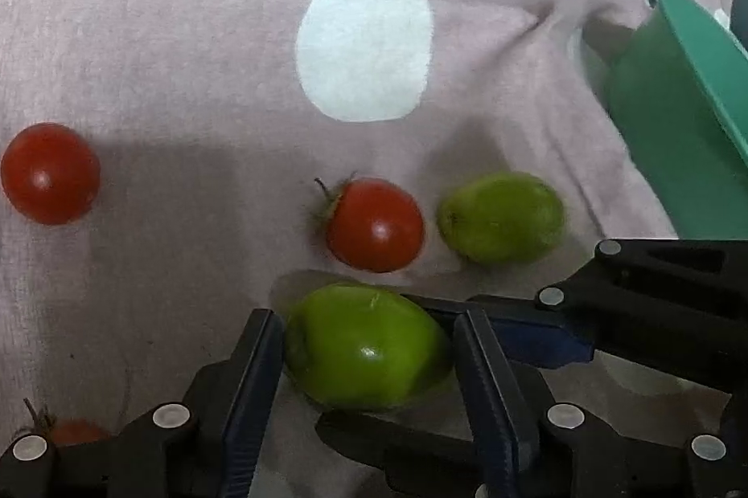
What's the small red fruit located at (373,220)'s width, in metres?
About 0.030 metres

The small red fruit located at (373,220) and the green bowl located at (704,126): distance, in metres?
About 0.183 metres

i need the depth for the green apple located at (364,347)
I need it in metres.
About 0.107 metres

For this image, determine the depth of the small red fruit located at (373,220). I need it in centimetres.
About 14.7 centimetres

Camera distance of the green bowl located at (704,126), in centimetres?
About 20.8 centimetres

